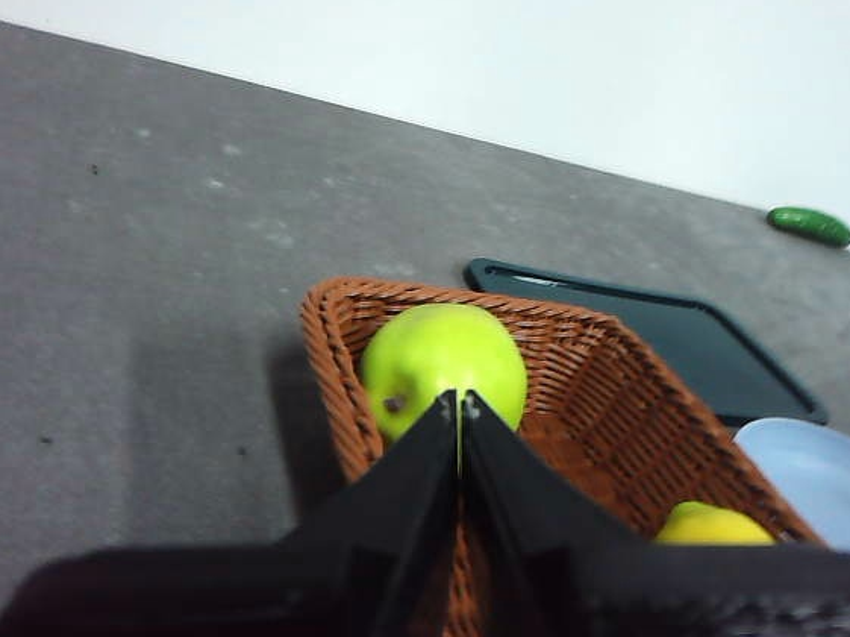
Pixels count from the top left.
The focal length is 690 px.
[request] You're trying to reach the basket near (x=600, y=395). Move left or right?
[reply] right
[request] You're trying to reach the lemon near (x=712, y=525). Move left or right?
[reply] right
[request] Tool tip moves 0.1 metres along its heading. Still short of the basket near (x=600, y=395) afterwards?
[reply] yes
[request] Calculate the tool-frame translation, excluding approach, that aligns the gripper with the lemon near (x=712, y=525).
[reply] right: 0.095 metres, down: 0.108 metres
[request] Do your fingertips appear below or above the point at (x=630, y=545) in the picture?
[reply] above
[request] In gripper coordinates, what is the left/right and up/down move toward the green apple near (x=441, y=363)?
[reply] left: 0.007 metres, down: 0.053 metres
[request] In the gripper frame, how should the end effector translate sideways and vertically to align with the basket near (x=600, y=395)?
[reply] right: 0.077 metres, down: 0.122 metres
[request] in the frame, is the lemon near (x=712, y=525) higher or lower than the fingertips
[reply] lower
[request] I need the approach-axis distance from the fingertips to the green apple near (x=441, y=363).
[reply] 0.120 metres
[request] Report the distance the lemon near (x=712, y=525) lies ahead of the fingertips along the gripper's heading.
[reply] 0.096 metres
